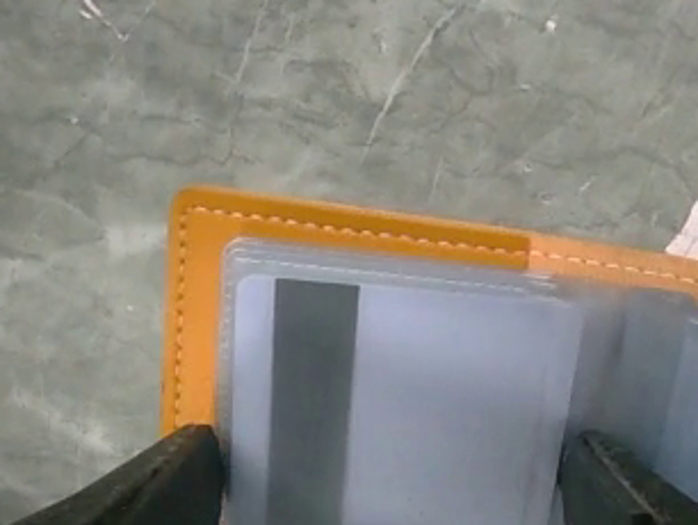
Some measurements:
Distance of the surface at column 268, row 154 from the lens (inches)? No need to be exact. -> roughly 6 inches
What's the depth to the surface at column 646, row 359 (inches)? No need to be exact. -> roughly 5 inches
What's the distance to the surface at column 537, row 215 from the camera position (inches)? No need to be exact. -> roughly 6 inches
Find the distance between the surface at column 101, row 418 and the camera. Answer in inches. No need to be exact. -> roughly 7 inches
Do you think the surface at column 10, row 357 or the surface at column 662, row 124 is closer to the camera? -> the surface at column 662, row 124
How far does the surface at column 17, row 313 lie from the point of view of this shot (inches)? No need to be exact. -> roughly 7 inches
